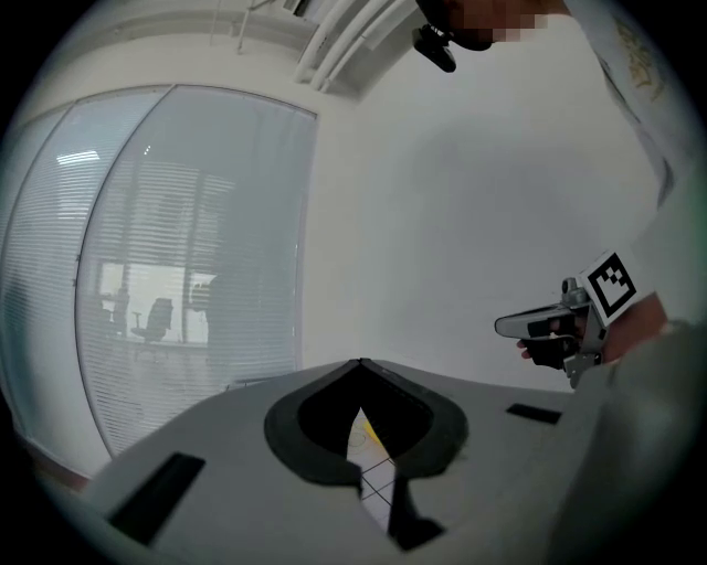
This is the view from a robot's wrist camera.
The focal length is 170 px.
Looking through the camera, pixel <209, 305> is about 51 centimeters away.
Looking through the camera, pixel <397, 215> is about 66 centimeters away.
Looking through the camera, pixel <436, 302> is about 48 centimeters away.
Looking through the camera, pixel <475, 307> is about 38 centimeters away.
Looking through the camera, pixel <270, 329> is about 64 centimeters away.
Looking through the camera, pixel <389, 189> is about 70 centimeters away.
